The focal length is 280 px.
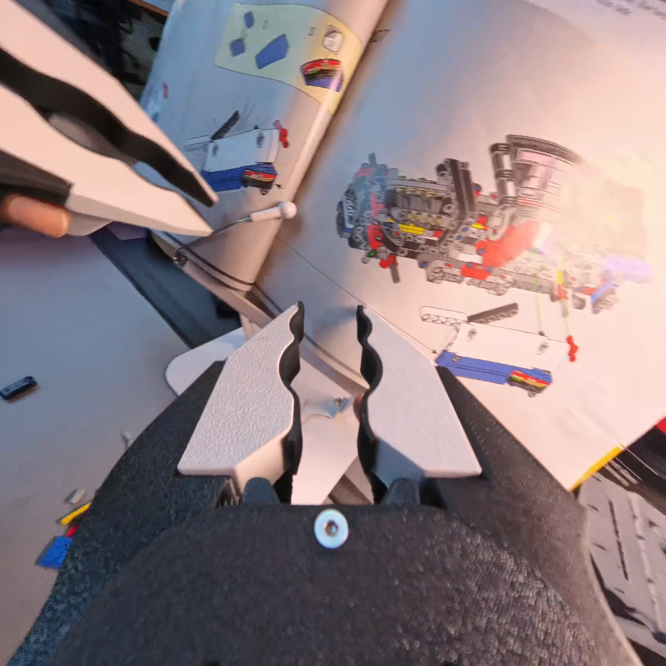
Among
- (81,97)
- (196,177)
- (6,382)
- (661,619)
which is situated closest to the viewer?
(81,97)

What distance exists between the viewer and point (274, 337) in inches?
4.20

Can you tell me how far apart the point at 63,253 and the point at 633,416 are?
0.585 metres

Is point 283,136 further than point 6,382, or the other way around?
point 6,382

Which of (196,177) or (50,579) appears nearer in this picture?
(196,177)

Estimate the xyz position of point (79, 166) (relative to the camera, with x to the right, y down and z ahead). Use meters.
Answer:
(-0.102, -0.067, 0.113)

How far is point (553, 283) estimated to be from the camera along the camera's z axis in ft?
0.482

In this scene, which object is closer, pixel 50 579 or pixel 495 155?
pixel 495 155

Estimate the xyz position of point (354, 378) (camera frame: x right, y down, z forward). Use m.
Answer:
(0.013, 0.028, 0.170)

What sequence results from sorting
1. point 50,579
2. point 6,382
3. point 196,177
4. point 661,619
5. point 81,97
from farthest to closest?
point 6,382 → point 661,619 → point 50,579 → point 196,177 → point 81,97

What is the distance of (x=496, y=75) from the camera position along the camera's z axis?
13.8cm

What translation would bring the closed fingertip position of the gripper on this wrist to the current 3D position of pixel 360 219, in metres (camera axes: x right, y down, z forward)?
(0.016, -0.050, 0.007)

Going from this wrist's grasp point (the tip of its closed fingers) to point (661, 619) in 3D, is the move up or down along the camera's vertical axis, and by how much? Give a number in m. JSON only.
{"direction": "down", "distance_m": 0.230}

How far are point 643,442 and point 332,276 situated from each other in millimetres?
238

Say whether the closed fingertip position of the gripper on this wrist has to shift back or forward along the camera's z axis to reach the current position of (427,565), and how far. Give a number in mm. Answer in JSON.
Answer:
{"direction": "back", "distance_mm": 107}

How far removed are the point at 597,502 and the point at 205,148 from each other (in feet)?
1.265

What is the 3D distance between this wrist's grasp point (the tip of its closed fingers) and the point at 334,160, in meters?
0.087

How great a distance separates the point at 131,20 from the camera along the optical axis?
8.369 ft

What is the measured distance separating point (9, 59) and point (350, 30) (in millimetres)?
144

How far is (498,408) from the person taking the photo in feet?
0.538

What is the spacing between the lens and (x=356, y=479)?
12.11 inches

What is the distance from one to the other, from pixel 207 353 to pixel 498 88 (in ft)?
1.134

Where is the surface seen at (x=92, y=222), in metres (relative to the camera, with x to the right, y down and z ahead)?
(-0.123, -0.056, 0.143)

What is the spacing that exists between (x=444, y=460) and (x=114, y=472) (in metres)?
0.074

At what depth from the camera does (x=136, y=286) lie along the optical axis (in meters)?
0.378

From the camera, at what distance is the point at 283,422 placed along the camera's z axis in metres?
0.073

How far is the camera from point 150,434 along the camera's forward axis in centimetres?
7.0
